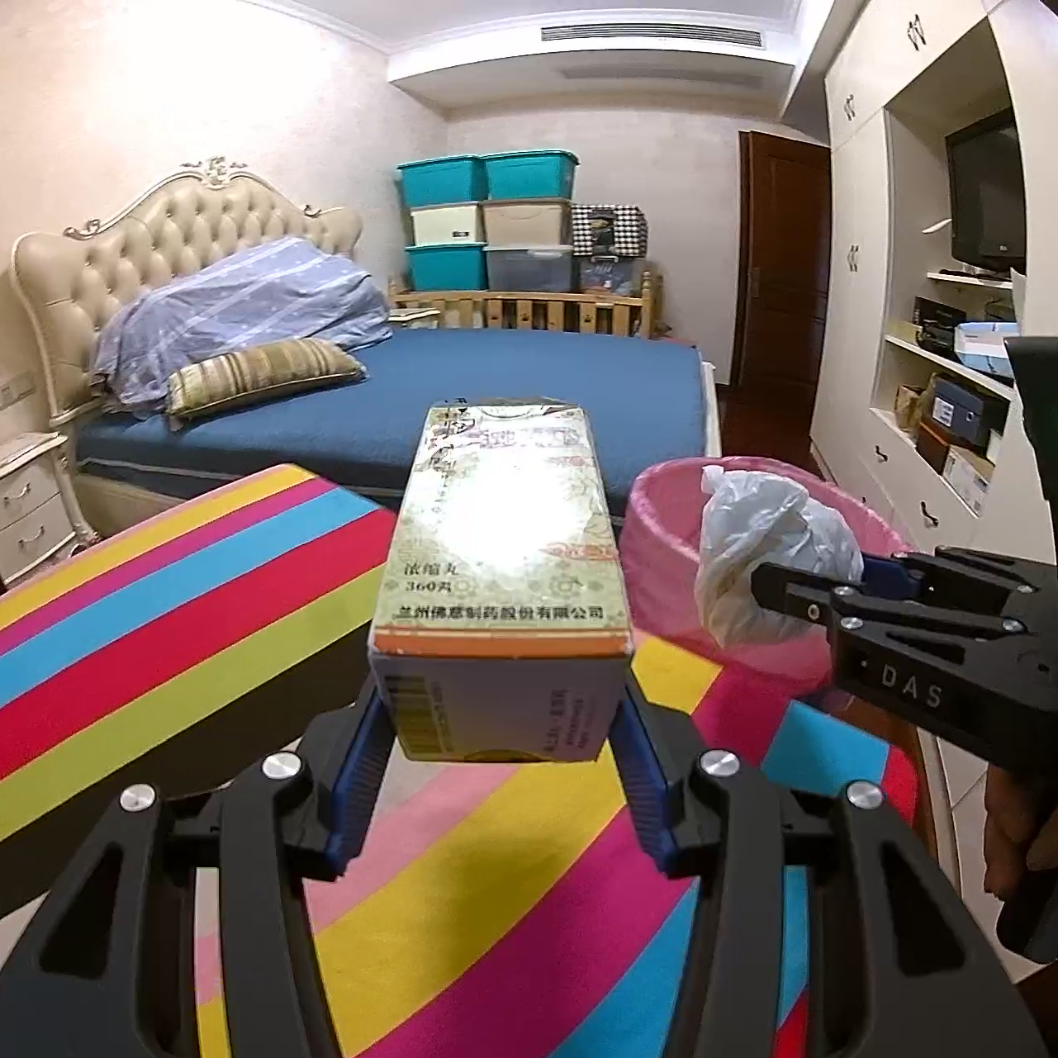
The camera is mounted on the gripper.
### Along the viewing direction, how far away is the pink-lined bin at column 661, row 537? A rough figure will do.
32 cm

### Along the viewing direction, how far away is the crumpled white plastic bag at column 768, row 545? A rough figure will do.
19 cm

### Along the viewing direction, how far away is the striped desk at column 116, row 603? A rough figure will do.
28 cm

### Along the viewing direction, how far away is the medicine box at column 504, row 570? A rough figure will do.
10 cm

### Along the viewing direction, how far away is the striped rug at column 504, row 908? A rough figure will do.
14 cm

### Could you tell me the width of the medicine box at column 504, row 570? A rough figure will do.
5 cm

